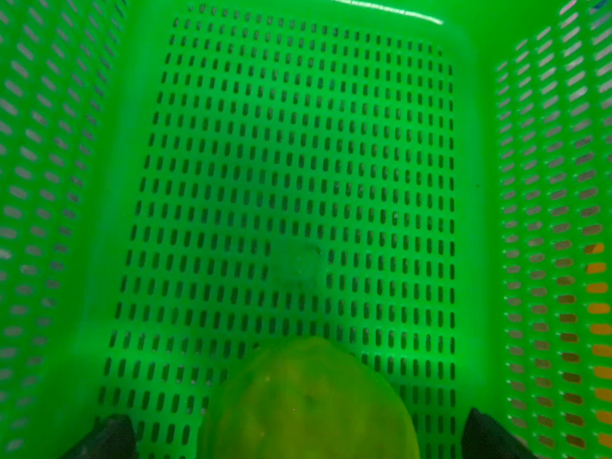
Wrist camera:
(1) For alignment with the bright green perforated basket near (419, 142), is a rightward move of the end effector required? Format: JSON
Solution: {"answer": true}
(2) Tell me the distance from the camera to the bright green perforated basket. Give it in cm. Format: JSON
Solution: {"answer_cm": 20.9}
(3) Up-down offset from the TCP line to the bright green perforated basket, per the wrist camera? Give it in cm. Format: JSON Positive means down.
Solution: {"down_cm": -4.1}
